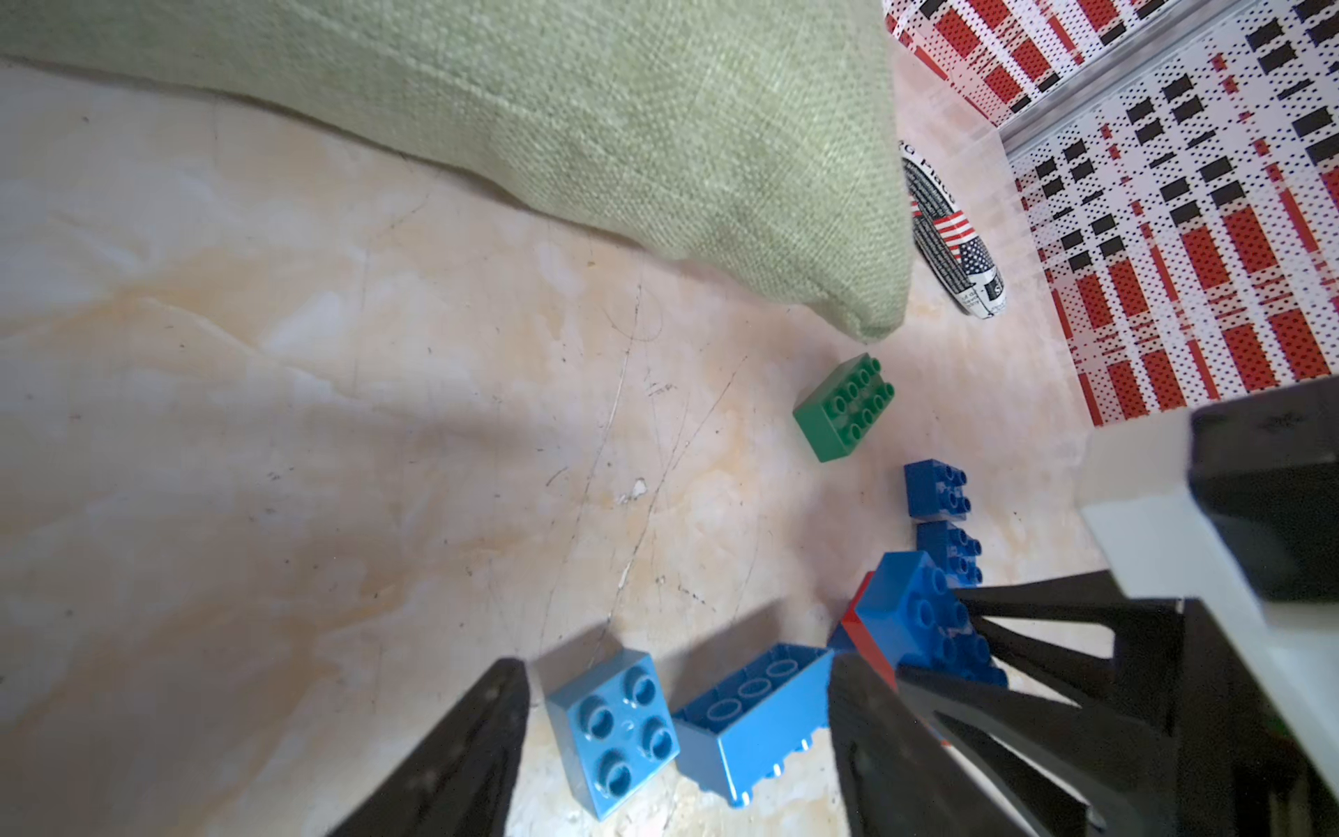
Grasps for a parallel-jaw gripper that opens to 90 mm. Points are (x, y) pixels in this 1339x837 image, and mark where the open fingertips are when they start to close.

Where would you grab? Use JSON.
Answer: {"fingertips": [[811, 365], [858, 450]]}

